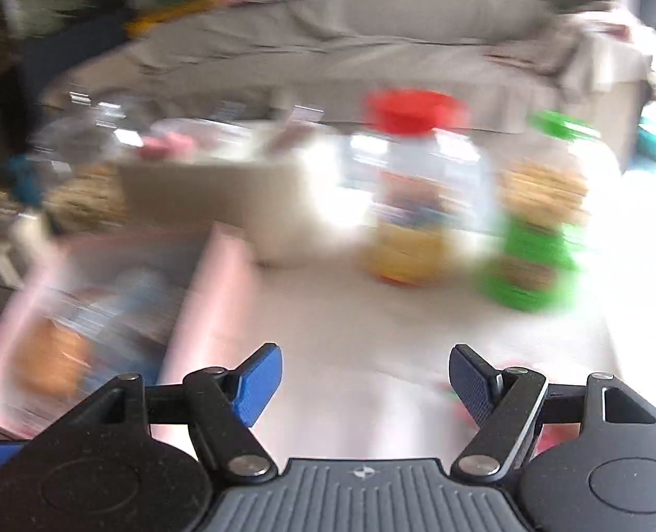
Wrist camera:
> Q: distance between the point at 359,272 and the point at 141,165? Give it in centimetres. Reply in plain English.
22.3 cm or so.
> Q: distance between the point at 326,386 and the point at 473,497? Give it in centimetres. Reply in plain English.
21.9 cm or so.
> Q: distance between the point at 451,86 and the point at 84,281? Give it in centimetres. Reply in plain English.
121.5 cm or so.
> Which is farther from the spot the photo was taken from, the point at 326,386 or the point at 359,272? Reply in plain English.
the point at 359,272
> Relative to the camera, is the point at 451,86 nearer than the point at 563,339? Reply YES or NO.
NO
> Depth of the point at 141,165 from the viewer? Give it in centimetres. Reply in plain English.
32.3 cm, roughly.
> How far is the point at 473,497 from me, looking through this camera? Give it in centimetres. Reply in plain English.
About 4.7 cm from the camera.
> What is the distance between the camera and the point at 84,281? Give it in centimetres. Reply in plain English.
It's 34.5 cm away.
